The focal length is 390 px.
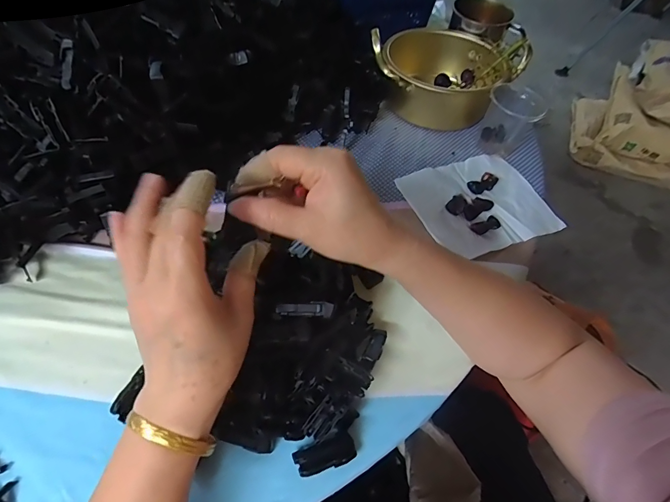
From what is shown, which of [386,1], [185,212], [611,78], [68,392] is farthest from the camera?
[611,78]

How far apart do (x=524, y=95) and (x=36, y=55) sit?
540 millimetres

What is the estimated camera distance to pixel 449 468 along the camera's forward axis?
0.474m

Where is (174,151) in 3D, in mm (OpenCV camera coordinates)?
(-155, -97, 375)

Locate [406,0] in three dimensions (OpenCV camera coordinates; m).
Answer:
(0.129, -0.456, 0.705)

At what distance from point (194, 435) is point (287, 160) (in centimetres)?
17.5

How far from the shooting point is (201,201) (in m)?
0.210

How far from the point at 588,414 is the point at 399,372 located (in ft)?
0.482

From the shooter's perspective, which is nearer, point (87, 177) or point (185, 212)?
point (185, 212)

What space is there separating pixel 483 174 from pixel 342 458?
1.223 feet

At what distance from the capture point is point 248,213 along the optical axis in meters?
0.245

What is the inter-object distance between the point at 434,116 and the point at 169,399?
1.607 feet

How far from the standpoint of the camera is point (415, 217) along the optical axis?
0.451 meters

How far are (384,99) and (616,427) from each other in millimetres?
479

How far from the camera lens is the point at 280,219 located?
0.796 ft

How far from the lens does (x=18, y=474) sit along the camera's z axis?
28.8 centimetres

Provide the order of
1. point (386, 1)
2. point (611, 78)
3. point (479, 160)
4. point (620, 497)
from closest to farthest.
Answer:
point (620, 497) → point (479, 160) → point (386, 1) → point (611, 78)

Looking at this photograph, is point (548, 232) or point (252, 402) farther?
point (548, 232)

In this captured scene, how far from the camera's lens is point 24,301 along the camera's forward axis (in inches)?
14.38

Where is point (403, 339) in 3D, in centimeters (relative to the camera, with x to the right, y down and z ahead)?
(6.5, 8.4, 36.9)

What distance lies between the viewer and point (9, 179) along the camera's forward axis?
0.330 m

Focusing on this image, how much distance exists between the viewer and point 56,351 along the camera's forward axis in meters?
0.338

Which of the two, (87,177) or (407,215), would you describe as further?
(407,215)
